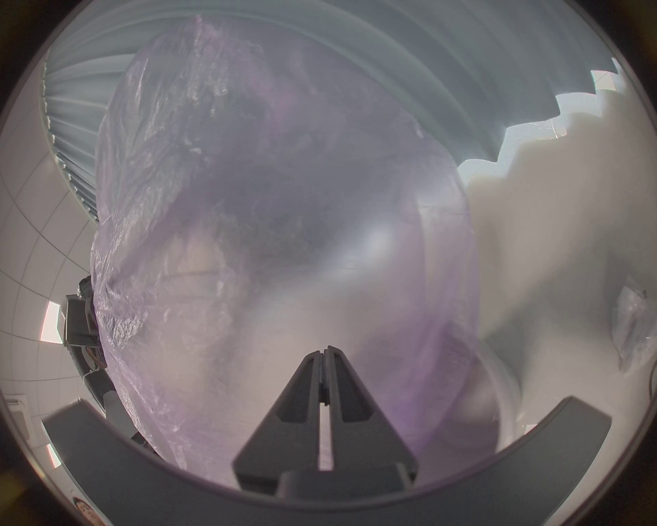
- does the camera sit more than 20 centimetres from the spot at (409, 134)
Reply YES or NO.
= YES
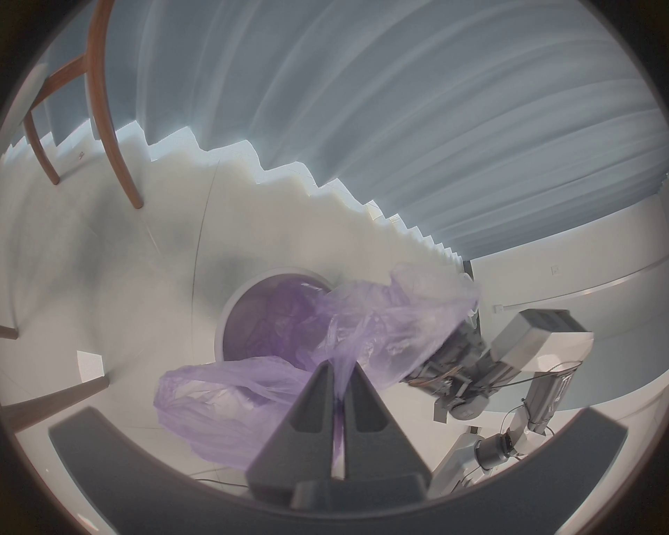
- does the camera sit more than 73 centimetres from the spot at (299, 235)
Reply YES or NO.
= NO
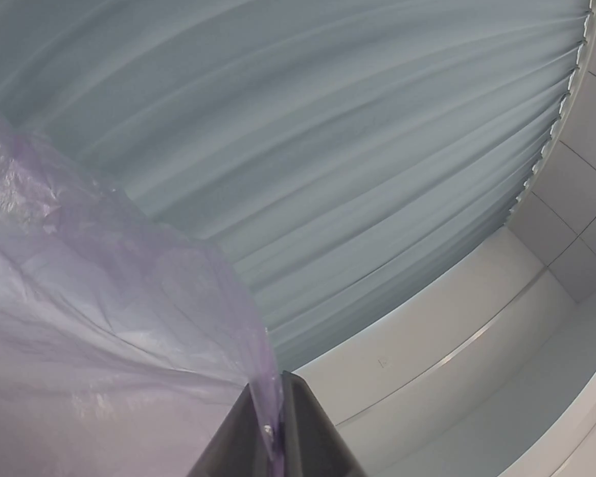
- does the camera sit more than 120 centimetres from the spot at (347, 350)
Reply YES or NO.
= YES
